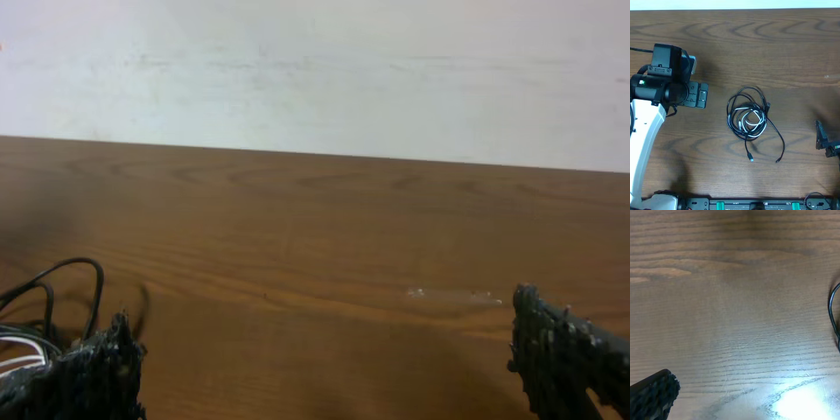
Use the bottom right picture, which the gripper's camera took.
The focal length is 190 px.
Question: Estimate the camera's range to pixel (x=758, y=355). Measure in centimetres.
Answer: around 27.7 centimetres

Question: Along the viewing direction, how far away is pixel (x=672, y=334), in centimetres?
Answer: around 29.3 centimetres

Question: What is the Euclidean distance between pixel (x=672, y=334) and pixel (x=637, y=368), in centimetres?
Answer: around 7.3 centimetres

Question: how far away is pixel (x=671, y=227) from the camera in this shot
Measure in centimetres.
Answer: around 28.2 centimetres

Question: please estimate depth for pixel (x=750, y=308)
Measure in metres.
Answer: around 0.274 metres

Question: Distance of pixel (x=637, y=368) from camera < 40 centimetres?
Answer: yes

